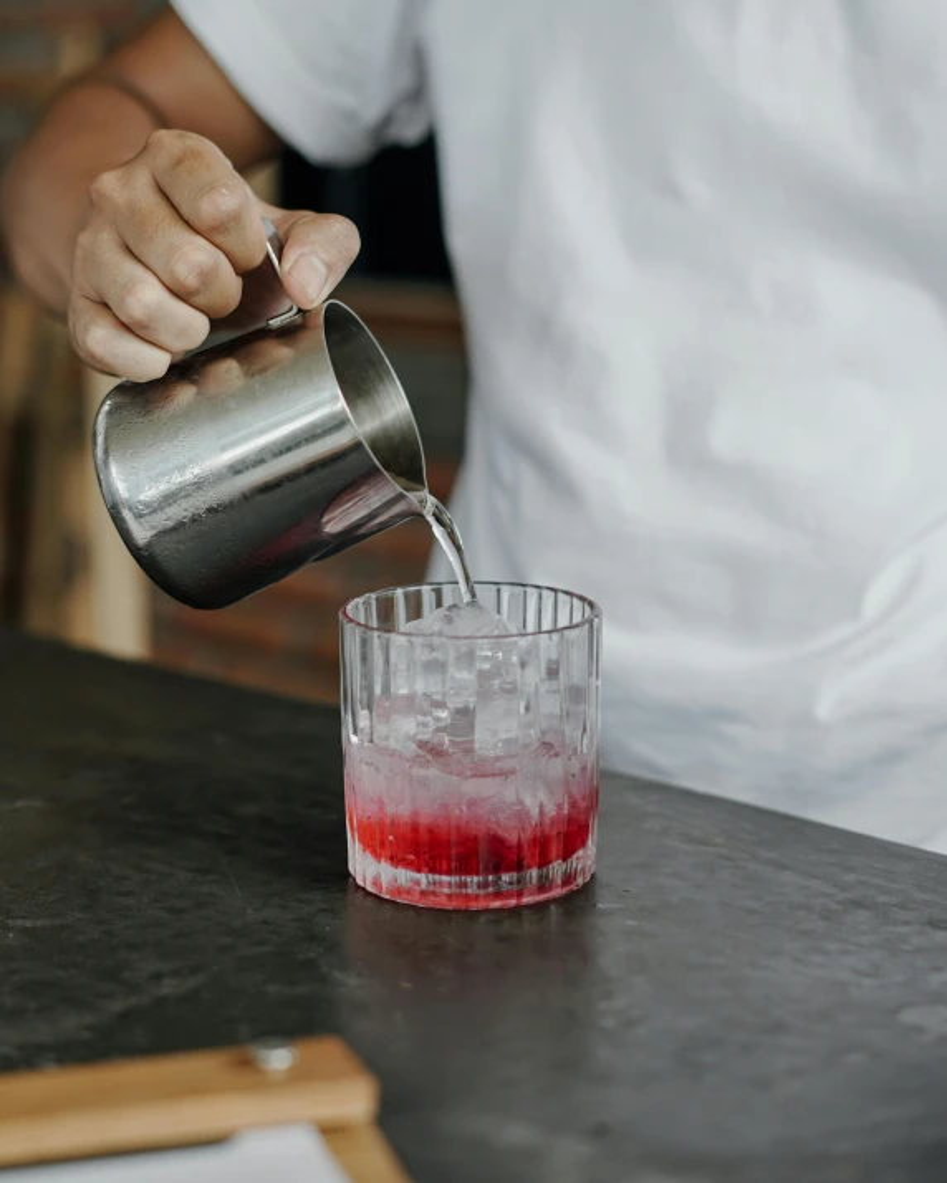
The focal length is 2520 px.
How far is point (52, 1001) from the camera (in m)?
0.69
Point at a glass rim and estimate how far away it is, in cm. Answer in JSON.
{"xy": [479, 583], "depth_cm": 82.1}
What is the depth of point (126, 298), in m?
0.79
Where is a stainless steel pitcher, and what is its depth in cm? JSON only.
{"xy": [259, 449], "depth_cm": 78.7}
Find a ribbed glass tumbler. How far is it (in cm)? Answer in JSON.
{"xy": [471, 747], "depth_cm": 74.2}
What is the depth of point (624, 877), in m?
0.77
